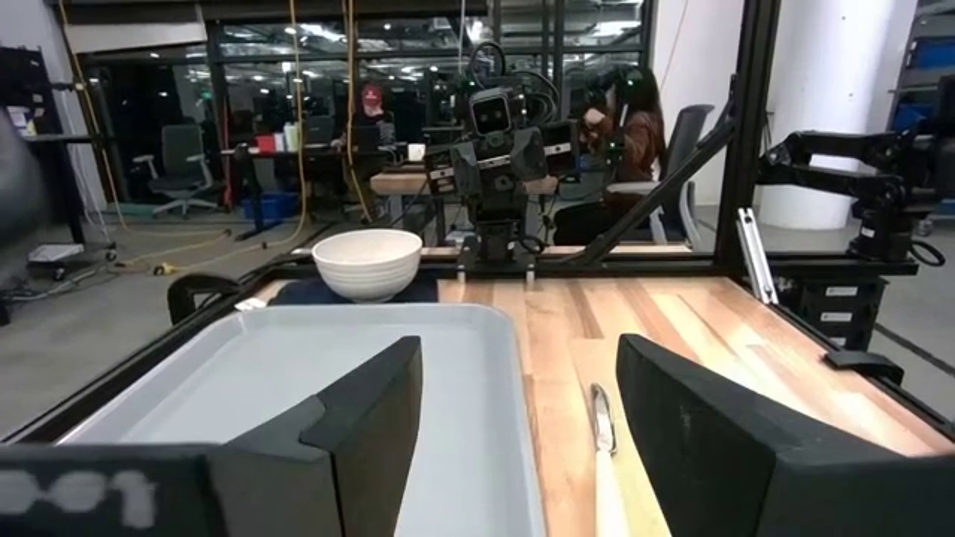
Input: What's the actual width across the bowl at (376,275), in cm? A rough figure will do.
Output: 13 centimetres.
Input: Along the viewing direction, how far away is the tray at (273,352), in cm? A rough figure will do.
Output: 54 centimetres.
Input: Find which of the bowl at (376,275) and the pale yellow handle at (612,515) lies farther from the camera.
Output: The bowl.
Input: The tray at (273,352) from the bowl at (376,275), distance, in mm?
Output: 154 millimetres.
